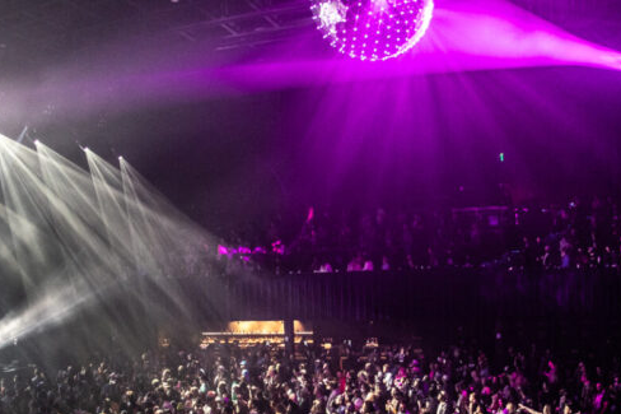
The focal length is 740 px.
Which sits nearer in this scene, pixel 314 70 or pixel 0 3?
pixel 0 3

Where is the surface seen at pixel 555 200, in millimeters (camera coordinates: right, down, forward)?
(6813, -166, 20268)

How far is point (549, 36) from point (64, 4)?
10456 mm

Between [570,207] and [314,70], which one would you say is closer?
[570,207]

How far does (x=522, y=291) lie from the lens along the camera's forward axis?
16546 millimetres

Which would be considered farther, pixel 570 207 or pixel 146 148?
pixel 146 148

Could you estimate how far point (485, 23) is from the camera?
16.4m

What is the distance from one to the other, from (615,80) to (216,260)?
11.9 meters

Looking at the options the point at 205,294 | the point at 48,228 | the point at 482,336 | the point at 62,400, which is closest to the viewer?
the point at 62,400

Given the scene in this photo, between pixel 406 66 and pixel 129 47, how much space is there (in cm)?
718

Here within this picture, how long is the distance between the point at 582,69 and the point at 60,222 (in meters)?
16.9

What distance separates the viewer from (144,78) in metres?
21.2

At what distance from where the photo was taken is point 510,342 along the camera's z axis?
16.1 m

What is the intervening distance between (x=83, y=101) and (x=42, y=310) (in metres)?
6.67

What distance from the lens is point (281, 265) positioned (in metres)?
20.3

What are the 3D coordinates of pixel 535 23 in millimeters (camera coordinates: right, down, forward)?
(4868, -3896, 16319)

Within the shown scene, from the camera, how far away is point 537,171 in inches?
819

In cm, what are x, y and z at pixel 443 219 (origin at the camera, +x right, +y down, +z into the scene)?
(365, 37, 2007)

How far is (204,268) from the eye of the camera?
21.3 metres

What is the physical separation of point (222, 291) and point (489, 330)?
7.77 metres

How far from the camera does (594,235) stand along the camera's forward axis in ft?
54.3

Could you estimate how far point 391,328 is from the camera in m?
18.2

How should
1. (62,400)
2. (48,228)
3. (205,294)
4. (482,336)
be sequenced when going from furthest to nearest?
(48,228) → (205,294) → (482,336) → (62,400)
